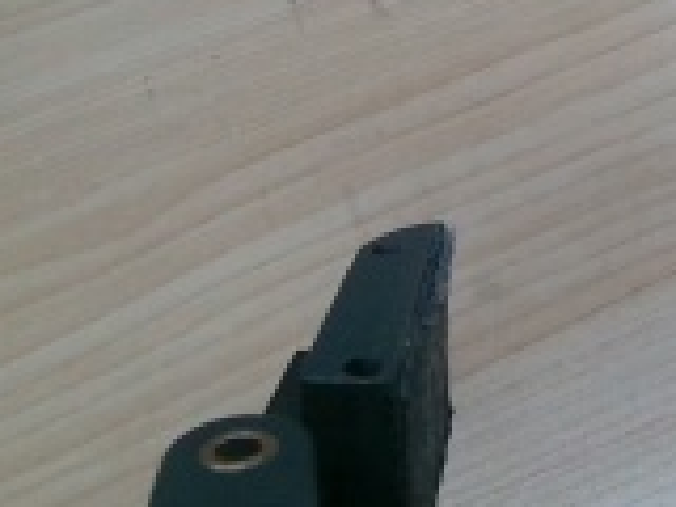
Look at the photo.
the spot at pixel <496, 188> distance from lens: 19.9 centimeters.
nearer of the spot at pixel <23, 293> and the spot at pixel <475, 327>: The spot at pixel <475, 327>.
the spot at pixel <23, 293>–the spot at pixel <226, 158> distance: 5.5 centimeters.
